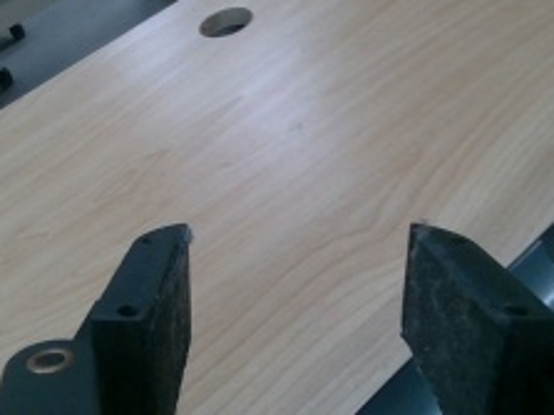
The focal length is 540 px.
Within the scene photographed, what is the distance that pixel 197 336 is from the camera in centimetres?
27.2

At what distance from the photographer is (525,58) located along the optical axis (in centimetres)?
36.7

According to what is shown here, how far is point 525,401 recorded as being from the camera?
0.074m

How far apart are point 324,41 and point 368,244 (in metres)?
0.209

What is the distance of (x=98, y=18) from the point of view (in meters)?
1.973

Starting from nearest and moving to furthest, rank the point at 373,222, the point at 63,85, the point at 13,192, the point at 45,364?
the point at 45,364
the point at 373,222
the point at 13,192
the point at 63,85

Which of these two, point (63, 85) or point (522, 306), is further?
point (63, 85)

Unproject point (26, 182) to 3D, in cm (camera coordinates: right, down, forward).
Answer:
(-18.8, -1.9, 39.3)

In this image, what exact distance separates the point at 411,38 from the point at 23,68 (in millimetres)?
1757

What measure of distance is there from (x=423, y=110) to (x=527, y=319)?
0.299 metres

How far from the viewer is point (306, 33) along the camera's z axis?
449mm

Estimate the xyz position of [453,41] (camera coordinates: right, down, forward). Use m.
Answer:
(0.125, -0.118, 0.397)

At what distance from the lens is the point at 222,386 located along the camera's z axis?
0.250m

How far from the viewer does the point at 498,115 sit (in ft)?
1.101

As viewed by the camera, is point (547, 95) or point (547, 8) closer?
point (547, 95)

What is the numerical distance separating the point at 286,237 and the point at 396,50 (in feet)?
0.601

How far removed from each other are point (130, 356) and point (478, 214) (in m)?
0.251

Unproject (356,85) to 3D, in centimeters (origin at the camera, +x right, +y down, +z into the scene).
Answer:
(5.5, -8.5, 38.6)

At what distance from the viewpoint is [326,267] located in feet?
0.936

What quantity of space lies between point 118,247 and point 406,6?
29.5cm

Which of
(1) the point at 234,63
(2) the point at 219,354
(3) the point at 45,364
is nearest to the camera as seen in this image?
(3) the point at 45,364

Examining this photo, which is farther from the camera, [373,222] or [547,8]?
[547,8]

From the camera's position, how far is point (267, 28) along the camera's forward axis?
467 mm
